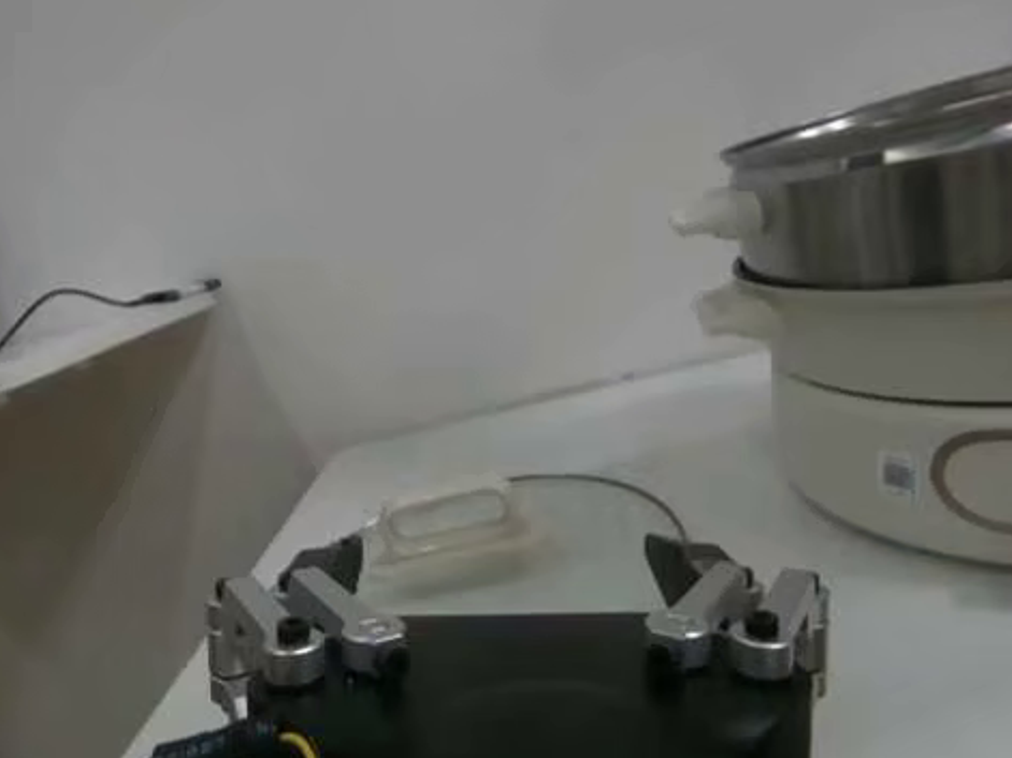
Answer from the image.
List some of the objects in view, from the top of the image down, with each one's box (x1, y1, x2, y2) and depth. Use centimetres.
white plastic handle: [670, 187, 765, 240], 38.8 cm
white plastic handle: [694, 281, 780, 341], 41.9 cm

